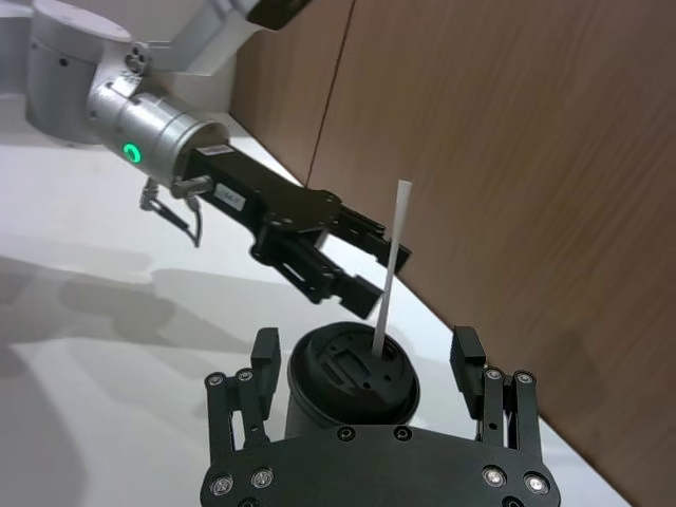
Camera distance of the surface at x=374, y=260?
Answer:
58.3cm
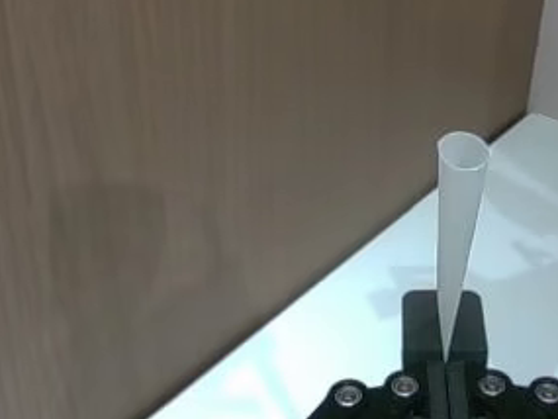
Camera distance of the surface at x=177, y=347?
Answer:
49.6cm
